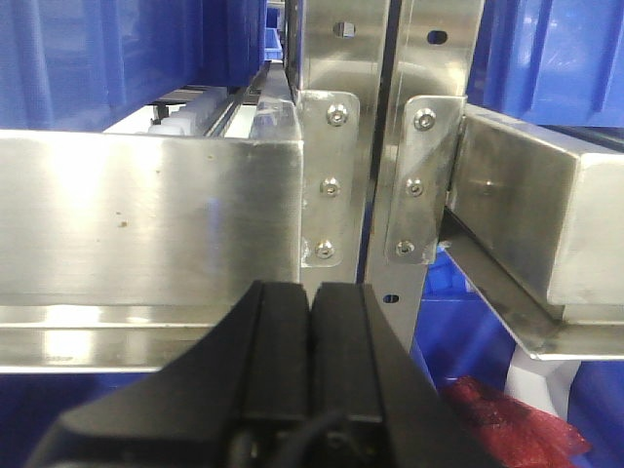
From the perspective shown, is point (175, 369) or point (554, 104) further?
point (554, 104)

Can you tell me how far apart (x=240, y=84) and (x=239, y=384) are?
58.8cm

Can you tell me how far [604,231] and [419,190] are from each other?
0.445ft

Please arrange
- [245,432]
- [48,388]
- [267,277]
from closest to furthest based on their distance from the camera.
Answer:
[245,432] → [267,277] → [48,388]

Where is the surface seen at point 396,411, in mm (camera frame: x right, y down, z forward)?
(15, 31, 75)

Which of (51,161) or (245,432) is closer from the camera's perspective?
(245,432)

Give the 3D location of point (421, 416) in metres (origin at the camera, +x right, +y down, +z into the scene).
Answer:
(0.018, 0.031, 0.074)

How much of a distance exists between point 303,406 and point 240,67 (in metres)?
0.588

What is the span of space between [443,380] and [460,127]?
853 mm

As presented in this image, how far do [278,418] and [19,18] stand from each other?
0.623 ft

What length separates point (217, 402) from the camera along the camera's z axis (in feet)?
0.232

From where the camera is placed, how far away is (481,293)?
0.289 meters

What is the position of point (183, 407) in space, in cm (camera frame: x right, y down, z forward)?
(-1.7, 2.8, 6.9)

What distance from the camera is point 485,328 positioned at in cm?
99.5

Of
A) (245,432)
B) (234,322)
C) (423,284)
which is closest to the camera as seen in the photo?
(245,432)

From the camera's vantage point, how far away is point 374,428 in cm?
7.4

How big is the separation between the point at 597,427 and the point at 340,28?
0.953 meters

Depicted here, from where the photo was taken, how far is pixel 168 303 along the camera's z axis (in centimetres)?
19.8

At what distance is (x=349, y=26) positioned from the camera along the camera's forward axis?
0.905ft

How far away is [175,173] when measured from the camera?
0.176 m

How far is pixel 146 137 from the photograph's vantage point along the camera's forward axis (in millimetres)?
171

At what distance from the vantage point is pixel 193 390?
7.4 cm

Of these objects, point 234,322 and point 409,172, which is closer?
point 234,322
